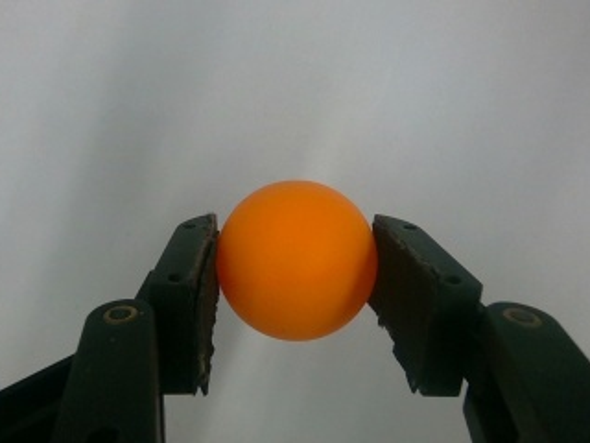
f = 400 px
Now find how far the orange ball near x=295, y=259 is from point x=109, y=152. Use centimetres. 15.0
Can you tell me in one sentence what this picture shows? Two dark gripper fingers with worn inner pads are on either side of a smooth orange ball, against a plain pale grey background.
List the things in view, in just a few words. Orange ball, two dark gripper fingers, pale grey background
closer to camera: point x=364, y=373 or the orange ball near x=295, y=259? orange ball near x=295, y=259
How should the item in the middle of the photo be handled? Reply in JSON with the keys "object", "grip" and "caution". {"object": "orange ball", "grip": "hold it evenly from both sides across its middle", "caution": "squeeze gently and set it down where it can't roll away"}
